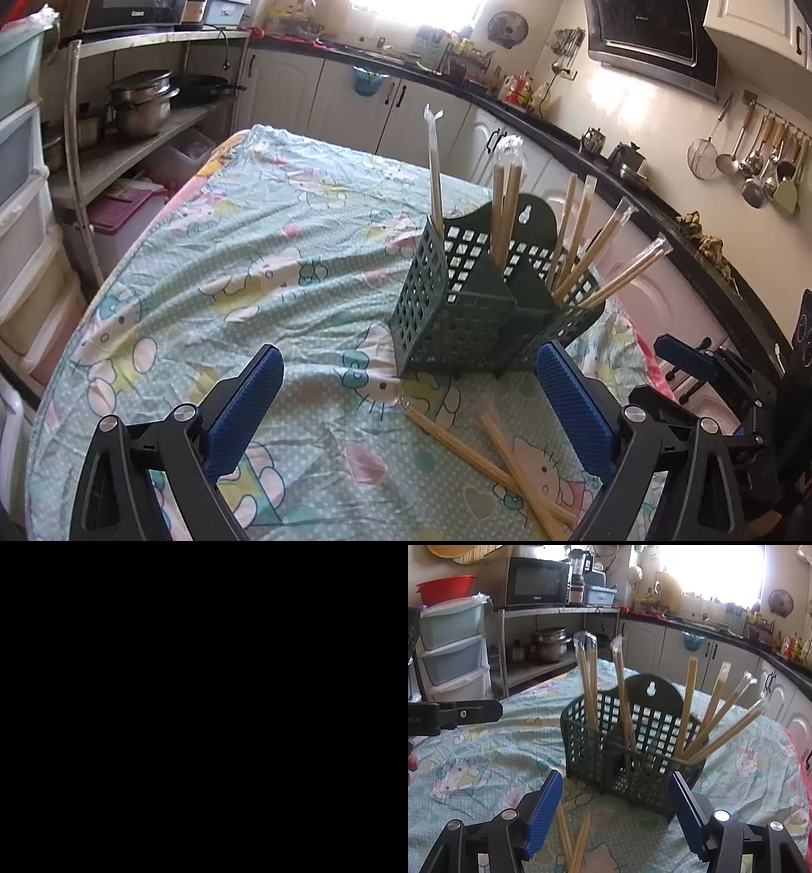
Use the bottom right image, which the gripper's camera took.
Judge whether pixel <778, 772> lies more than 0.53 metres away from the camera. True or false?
False.
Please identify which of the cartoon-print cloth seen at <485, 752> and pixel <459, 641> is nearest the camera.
cartoon-print cloth seen at <485, 752>
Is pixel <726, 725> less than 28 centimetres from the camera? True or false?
False.
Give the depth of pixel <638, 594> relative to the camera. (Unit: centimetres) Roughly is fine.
200
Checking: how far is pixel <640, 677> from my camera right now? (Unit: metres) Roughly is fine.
0.26
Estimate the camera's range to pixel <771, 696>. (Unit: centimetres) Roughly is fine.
90
